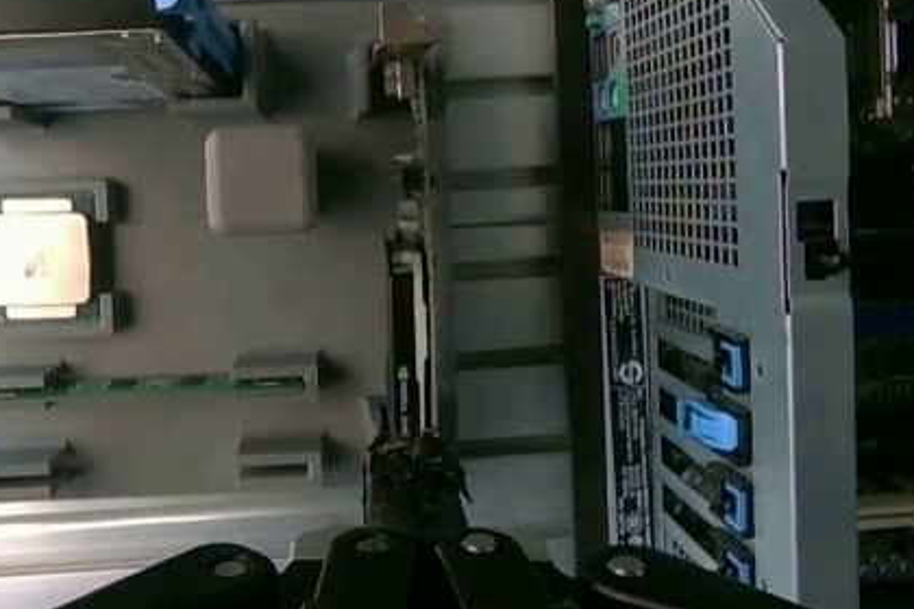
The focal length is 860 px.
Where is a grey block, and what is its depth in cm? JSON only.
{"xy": [264, 183], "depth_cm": 22.9}
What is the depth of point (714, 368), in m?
0.249
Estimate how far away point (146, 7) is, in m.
0.216
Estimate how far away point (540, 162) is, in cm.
37.6
